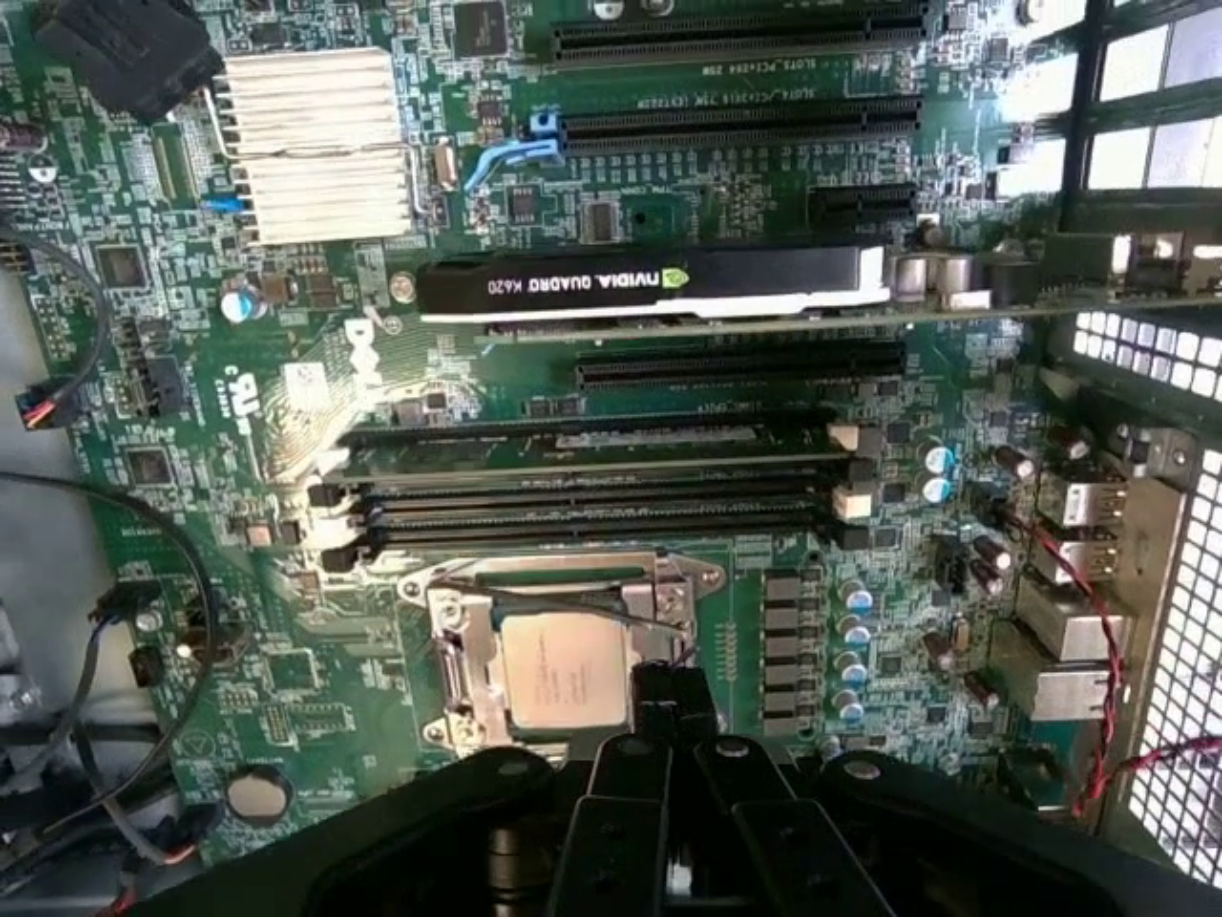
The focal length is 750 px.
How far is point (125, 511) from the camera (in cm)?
23.2
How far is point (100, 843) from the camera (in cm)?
29.3
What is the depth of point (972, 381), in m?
0.214
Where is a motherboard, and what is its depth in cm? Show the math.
Location: (396, 562)
Endpoints: (67, 431), (1048, 425)
Apparent size = √((1048 − 67)² + (431 − 425)²) = 981 px
True size ≈ 29.2 cm
Distance = focal length × true size ÷ apparent size = 750 × 29.2 ÷ 981 = 22.3 cm
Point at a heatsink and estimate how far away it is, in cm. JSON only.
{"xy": [312, 128], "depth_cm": 18.6}
